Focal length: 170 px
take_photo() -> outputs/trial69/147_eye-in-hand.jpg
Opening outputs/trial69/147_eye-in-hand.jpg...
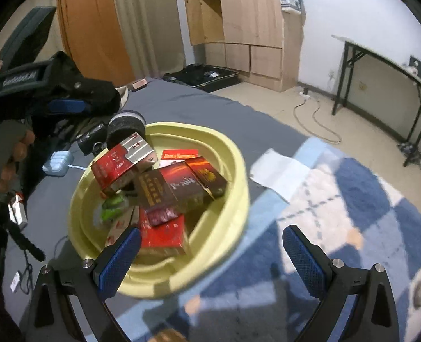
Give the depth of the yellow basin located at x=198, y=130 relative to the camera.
In this image, the depth of the yellow basin located at x=198, y=130 is roughly 9.9 inches.
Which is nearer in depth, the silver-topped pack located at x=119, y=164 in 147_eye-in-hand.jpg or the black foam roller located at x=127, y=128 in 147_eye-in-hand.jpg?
Between the silver-topped pack located at x=119, y=164 in 147_eye-in-hand.jpg and the black foam roller located at x=127, y=128 in 147_eye-in-hand.jpg, the one closer to the camera is the silver-topped pack.
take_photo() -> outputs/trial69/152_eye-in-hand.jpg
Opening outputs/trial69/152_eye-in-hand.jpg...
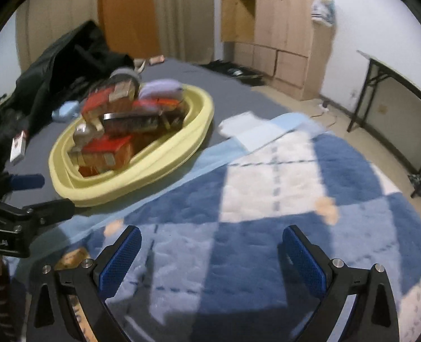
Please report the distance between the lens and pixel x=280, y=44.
Pixel x=280, y=44 has a depth from the camera of 50.6 inches.
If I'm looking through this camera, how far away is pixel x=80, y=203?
Pixel x=80, y=203 sits 5.7 inches from the camera.
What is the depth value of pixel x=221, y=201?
Relative to the camera, pixel x=221, y=201 sits at a depth of 6.4 inches.
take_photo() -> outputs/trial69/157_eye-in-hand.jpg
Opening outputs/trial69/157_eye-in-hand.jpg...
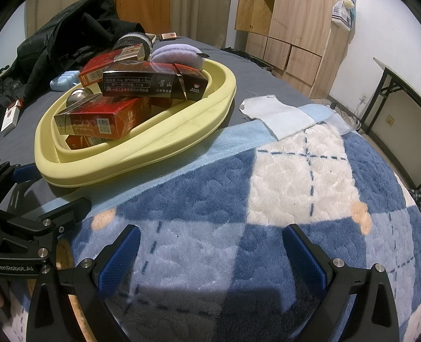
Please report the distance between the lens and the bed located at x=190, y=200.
From the viewpoint of this photo, the bed located at x=190, y=200 is 4.8 inches away.
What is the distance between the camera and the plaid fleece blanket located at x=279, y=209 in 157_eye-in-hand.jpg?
Seen from the camera, the plaid fleece blanket located at x=279, y=209 in 157_eye-in-hand.jpg lies at a depth of 4.5 inches.
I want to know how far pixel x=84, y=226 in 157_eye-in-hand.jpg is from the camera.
The camera sees pixel x=84, y=226 in 157_eye-in-hand.jpg at a depth of 4.1 inches.
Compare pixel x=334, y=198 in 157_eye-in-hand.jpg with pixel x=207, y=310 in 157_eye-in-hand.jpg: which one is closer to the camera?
Weighing pixel x=334, y=198 in 157_eye-in-hand.jpg against pixel x=207, y=310 in 157_eye-in-hand.jpg for camera distance, the nearer is pixel x=207, y=310 in 157_eye-in-hand.jpg.
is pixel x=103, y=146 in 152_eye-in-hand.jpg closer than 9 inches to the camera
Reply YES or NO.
YES
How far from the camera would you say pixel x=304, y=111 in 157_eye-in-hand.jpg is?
Pixel x=304, y=111 in 157_eye-in-hand.jpg has a depth from the camera of 7.5 inches.
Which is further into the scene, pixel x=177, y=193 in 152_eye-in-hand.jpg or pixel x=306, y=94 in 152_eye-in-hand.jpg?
Measured from the camera, the farther of pixel x=177, y=193 in 152_eye-in-hand.jpg and pixel x=306, y=94 in 152_eye-in-hand.jpg is pixel x=306, y=94 in 152_eye-in-hand.jpg.
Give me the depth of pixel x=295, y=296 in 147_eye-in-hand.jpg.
The depth of pixel x=295, y=296 in 147_eye-in-hand.jpg is 4.6 inches.
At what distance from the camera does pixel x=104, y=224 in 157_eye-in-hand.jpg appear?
The distance from the camera to pixel x=104, y=224 in 157_eye-in-hand.jpg comes out to 4.3 inches.
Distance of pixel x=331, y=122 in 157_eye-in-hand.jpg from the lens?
The depth of pixel x=331, y=122 in 157_eye-in-hand.jpg is 7.0 inches.
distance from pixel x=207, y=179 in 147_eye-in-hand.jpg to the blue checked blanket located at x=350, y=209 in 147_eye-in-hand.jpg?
Measured point to point, pixel x=207, y=179 in 147_eye-in-hand.jpg and the blue checked blanket located at x=350, y=209 in 147_eye-in-hand.jpg are 7.0 inches apart.
